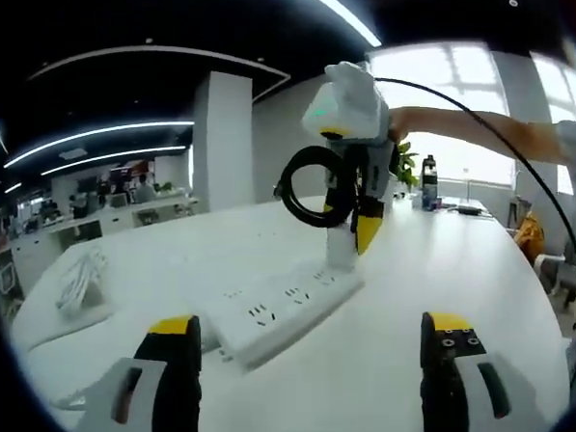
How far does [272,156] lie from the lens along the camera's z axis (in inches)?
138.06

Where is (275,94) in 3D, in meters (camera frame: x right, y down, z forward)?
(-0.267, -2.200, 3.219)

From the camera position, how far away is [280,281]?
221 millimetres

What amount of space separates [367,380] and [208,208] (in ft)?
9.703

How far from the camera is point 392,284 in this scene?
24.1 cm

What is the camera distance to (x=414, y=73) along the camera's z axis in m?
1.594

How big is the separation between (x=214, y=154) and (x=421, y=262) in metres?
2.887

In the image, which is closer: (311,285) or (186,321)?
(186,321)

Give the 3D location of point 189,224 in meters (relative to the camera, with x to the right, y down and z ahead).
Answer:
(-0.385, 0.029, 0.733)

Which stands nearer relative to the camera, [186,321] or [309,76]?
[186,321]

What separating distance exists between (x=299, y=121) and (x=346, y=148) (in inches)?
120.35

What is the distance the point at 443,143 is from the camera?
1601mm

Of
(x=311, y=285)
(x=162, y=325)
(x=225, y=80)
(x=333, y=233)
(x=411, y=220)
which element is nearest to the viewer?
(x=162, y=325)

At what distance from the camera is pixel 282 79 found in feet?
9.187

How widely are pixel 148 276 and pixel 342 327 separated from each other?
0.334 metres

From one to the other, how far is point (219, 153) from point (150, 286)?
2.787m

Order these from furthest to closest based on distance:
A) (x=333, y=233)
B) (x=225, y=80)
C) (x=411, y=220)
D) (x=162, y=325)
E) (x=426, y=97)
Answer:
(x=225, y=80) → (x=426, y=97) → (x=411, y=220) → (x=333, y=233) → (x=162, y=325)

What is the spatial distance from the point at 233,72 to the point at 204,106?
733mm

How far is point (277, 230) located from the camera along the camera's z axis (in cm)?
55.7

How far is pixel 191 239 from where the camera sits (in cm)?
52.2

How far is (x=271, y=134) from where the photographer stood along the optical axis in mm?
3432

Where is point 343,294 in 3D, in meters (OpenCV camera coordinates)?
(0.065, 0.093, 0.222)

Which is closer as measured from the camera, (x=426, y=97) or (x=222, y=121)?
(x=426, y=97)
